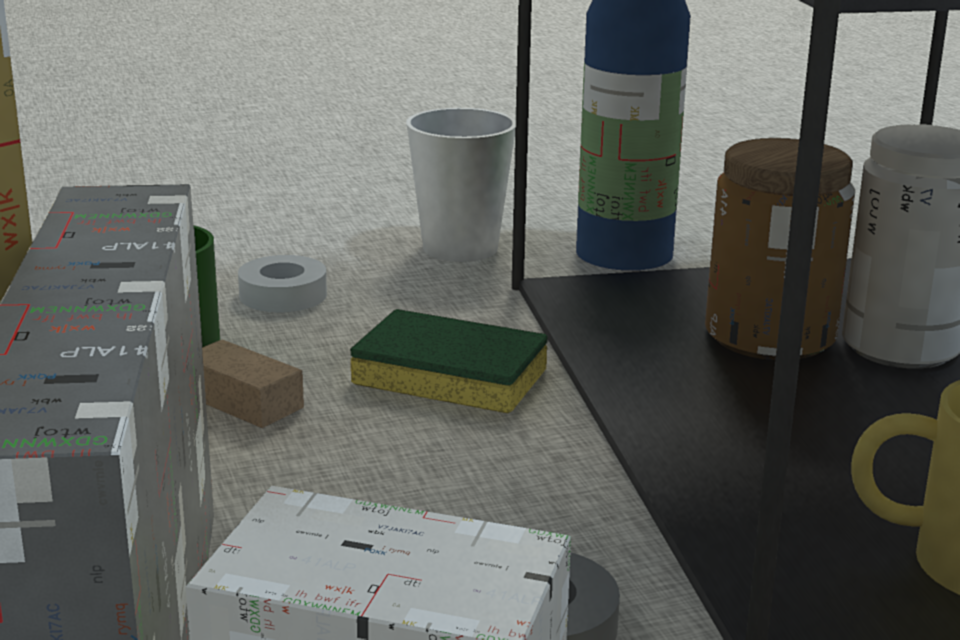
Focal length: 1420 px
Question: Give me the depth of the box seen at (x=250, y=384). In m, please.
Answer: 0.832

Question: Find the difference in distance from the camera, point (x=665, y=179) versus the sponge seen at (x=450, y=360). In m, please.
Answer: 0.189

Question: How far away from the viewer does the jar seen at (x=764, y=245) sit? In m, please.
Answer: 0.883

